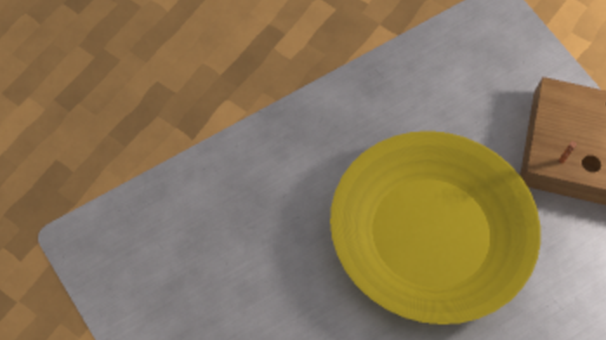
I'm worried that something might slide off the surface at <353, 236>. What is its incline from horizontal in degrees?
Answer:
29°
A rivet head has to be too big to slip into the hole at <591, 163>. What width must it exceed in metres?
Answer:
0.02 m
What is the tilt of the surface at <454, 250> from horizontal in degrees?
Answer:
0°
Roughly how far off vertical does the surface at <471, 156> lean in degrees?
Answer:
60°
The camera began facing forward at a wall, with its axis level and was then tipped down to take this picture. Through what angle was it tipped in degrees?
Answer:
63°
